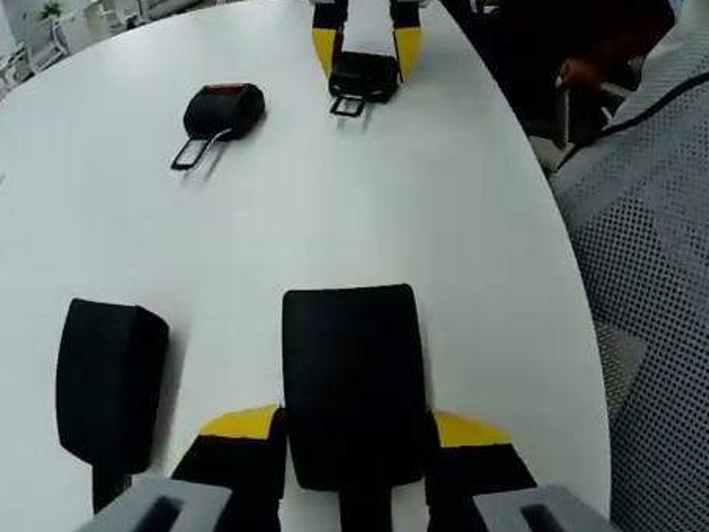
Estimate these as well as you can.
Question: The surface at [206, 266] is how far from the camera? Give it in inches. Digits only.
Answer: 6

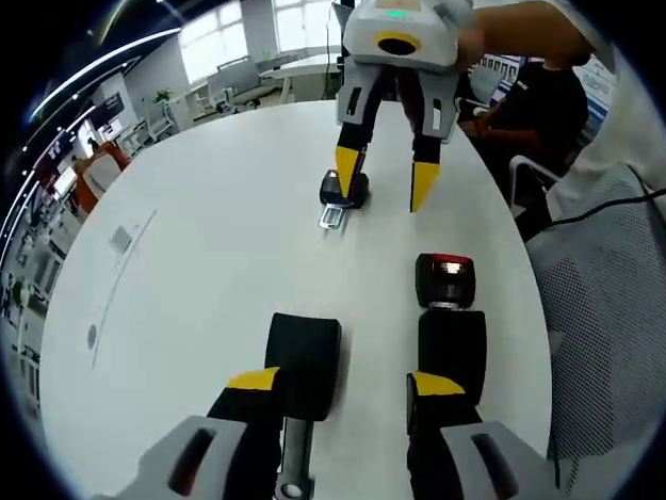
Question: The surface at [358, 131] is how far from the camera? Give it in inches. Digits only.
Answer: 7

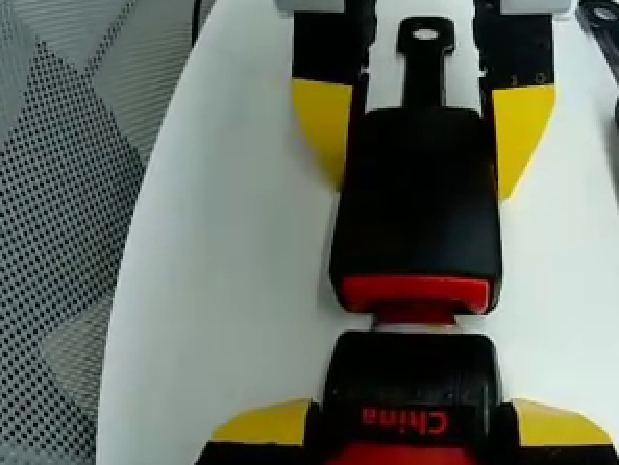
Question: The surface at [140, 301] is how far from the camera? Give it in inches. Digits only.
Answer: 7

